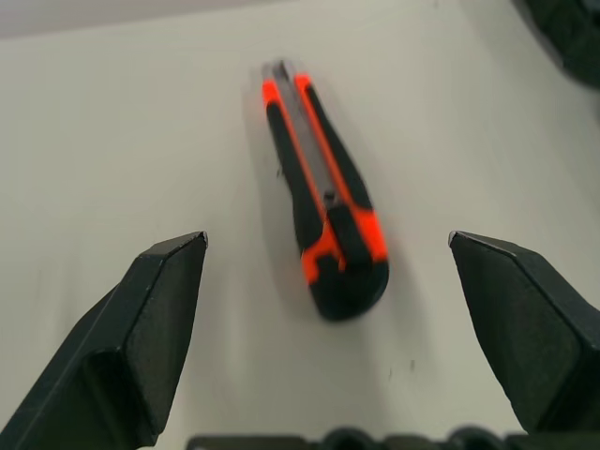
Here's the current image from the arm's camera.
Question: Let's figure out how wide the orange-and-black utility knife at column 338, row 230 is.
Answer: 1.2 in, roughly.

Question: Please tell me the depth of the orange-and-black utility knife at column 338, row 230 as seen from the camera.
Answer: I'd say 5.5 in.

